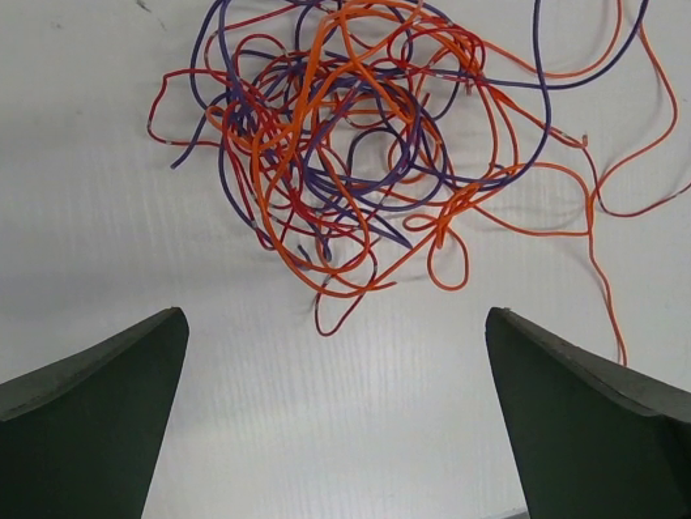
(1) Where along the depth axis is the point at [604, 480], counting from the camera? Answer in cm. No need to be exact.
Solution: 8 cm.
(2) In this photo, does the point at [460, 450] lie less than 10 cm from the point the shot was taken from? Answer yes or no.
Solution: No.
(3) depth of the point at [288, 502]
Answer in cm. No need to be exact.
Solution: 25 cm.
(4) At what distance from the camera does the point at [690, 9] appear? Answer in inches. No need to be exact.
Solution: 11 in.
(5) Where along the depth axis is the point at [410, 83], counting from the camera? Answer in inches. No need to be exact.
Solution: 9 in.
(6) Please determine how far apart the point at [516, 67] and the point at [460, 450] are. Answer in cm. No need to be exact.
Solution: 20 cm.
